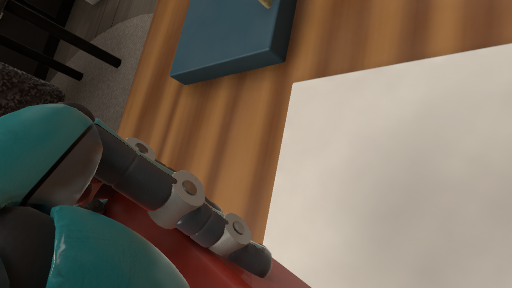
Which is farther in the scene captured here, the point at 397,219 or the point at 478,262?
the point at 397,219

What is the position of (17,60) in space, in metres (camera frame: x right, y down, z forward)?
(-1.296, -0.454, 2.153)

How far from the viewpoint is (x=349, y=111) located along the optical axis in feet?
0.85

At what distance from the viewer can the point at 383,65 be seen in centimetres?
25.6

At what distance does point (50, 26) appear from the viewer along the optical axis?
146.7cm

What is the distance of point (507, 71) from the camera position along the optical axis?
0.664 feet

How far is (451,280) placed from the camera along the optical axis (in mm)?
187

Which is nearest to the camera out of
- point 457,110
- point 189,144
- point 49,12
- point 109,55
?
point 457,110

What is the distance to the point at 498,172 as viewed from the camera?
0.19m

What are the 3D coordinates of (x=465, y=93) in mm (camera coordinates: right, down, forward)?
(112, -27, 213)

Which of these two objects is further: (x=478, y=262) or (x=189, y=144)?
(x=189, y=144)

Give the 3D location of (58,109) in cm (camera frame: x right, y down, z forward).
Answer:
(-3.8, -0.7, 7.7)

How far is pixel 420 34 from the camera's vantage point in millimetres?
246

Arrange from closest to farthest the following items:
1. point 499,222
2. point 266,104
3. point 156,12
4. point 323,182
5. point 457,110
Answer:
point 499,222 < point 457,110 < point 323,182 < point 266,104 < point 156,12

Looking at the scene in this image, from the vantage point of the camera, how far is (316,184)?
0.839ft

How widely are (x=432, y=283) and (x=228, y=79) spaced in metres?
0.24

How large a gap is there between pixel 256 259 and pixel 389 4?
22.8 centimetres

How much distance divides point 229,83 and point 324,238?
175 millimetres

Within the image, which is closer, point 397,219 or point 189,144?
point 397,219

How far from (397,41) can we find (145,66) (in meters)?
0.32

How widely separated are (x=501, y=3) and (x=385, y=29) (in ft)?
0.22

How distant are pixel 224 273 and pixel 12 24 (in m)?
2.52

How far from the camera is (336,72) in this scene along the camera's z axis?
11.03 inches
